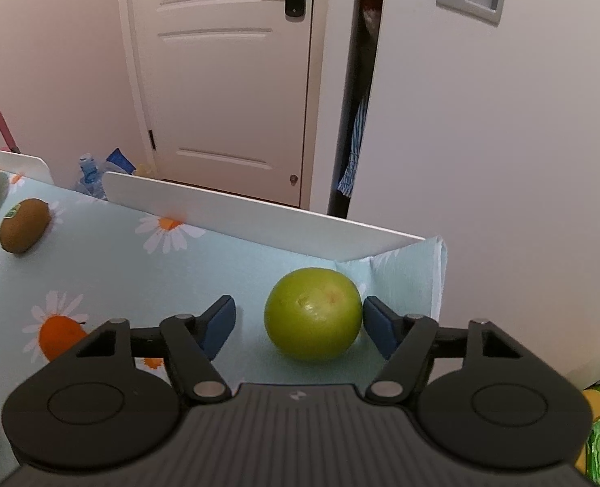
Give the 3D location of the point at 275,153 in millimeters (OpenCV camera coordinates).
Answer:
(-101, -373, 1208)

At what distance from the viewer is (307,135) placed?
3.635ft

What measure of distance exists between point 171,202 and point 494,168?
26.2 cm

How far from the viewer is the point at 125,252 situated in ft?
0.689

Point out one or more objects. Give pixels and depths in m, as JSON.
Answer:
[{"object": "door", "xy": [228, 83], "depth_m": 1.018}, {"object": "green round fruit", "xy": [313, 312], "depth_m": 0.142}]

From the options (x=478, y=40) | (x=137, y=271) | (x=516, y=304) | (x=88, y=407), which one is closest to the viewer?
(x=88, y=407)

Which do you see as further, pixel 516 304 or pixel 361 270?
pixel 516 304

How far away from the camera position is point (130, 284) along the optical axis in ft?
0.634

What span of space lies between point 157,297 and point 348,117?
0.197m

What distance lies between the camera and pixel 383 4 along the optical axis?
0.478 feet

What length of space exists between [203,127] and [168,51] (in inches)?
14.97

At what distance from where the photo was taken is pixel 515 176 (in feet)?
0.659

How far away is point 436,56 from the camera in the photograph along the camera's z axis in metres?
0.160

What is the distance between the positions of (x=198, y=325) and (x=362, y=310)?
8.5 centimetres

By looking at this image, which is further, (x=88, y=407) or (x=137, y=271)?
(x=137, y=271)

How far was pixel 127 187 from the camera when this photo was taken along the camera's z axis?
0.741ft

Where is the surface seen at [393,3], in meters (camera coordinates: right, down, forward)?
(0.062, -0.155, 0.142)

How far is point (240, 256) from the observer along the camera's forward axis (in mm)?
216
